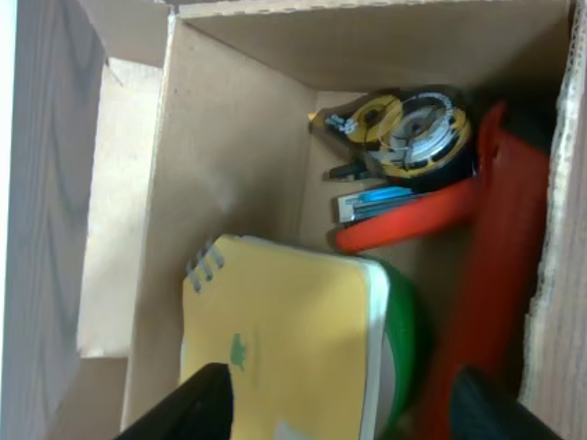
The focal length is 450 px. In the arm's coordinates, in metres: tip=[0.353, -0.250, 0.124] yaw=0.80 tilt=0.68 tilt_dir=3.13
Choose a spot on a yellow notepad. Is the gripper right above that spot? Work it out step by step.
Yellow notepad: pixel (283, 303)
Going straight down, the gripper lands at: (471, 308)
Error right in the image ≈ -0.038 m
Error up in the image ≈ 0.010 m
Image right, in the arm's axes = (cos(yaw), sin(yaw)) = (cos(0.80), sin(0.80)) = (0.697, 0.717)
Image up, in the arm's axes = (-sin(yaw), cos(yaw)) = (-0.717, 0.697)
Move = error right · image right + error up · image up = -0.038 · (0.697, 0.717) + 0.010 · (-0.717, 0.697) = (-0.034, -0.020) m
Target = tip + move = (0.353, -0.250) + (-0.034, -0.020) = (0.319, -0.270) m
Distance to move = √((-0.034)² + (-0.020)²) = 0.039 m
Lined up (within 0.02 m)? 0.039 ≥ 0.02, so no
